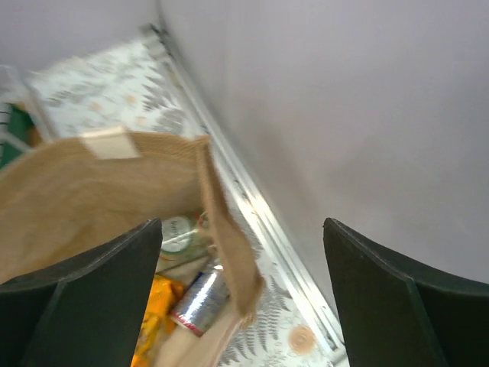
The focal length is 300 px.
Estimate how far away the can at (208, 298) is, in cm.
40.8
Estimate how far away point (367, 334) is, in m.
0.10
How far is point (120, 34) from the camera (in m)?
0.54
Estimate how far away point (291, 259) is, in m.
0.49
